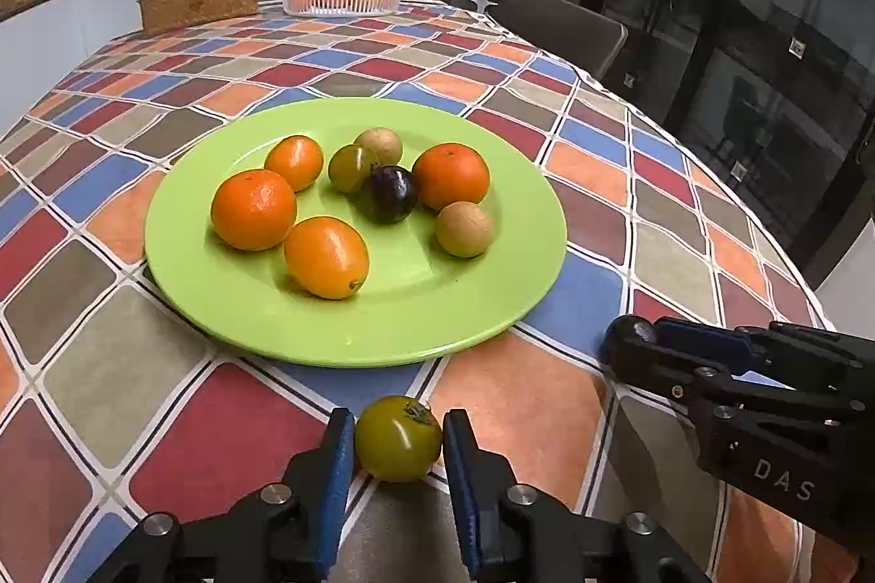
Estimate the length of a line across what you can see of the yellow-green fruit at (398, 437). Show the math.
Physical size ≈ 2.7 cm
Opposite edges: (398, 395), (398, 483)
Size in the image = 483 - 395 = 88 px
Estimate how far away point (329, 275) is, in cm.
14.6
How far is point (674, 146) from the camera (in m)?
0.357
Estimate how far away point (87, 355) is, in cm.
13.8
